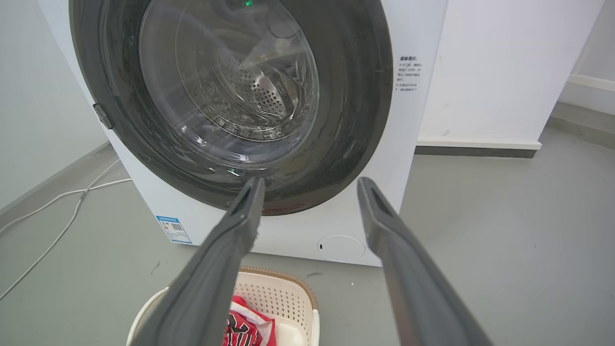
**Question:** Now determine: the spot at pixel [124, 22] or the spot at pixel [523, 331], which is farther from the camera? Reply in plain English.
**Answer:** The spot at pixel [523, 331], by depth.

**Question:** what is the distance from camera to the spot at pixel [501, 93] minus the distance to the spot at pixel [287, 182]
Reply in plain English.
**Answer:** About 41.0 centimeters further away.

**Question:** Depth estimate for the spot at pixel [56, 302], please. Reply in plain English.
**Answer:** The depth is 61.7 centimeters.

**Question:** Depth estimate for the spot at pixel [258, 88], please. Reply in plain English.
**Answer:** 44.8 centimeters or so.

